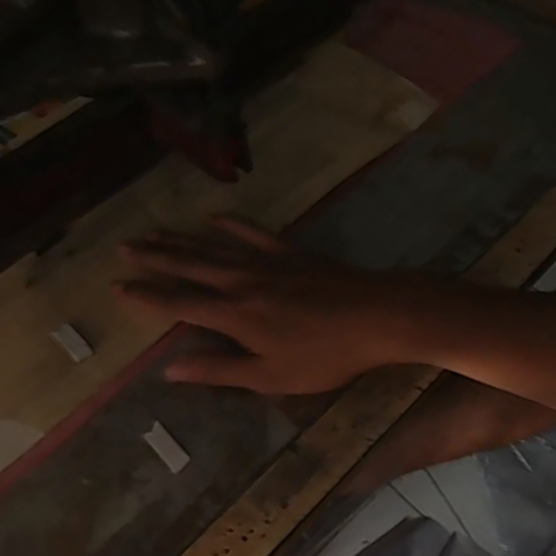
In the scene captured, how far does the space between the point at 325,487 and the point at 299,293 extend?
0.367ft

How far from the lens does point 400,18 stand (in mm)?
586

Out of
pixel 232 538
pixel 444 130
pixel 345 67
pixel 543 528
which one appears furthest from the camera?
pixel 543 528

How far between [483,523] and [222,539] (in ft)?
3.116

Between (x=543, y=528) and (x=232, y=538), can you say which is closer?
(x=232, y=538)

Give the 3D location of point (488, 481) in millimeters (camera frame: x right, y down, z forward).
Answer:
(425, 411, 1189)

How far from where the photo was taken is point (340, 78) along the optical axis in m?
0.534

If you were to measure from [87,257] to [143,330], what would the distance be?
0.082 metres

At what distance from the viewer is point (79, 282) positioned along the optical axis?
413mm

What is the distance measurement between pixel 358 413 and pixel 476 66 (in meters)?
0.338

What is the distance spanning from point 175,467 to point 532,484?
3.372ft

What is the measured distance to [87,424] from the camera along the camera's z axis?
0.363 meters

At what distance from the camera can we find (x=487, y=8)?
1.887ft

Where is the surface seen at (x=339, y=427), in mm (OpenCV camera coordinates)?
(37, 90, 357)

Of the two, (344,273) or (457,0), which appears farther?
(457,0)

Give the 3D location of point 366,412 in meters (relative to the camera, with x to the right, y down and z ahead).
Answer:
(0.054, 0.082, 0.362)

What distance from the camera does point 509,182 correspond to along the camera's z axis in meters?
0.452

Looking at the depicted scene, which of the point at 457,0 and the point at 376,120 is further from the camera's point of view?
the point at 457,0

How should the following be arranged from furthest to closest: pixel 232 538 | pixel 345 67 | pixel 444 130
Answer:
pixel 345 67 > pixel 444 130 > pixel 232 538

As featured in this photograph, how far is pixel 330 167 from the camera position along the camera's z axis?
1.523 feet

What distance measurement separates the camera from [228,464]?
344mm

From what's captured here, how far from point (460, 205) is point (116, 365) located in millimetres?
270

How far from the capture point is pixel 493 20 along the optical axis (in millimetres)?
564
